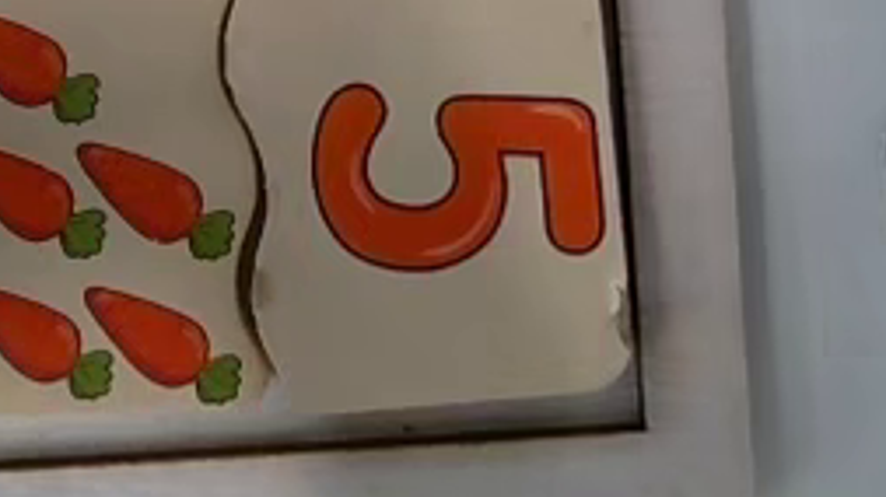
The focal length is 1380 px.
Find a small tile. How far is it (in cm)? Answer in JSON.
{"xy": [421, 92], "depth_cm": 10.6}
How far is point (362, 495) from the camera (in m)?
0.110
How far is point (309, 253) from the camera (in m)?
0.107
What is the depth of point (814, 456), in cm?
10.8
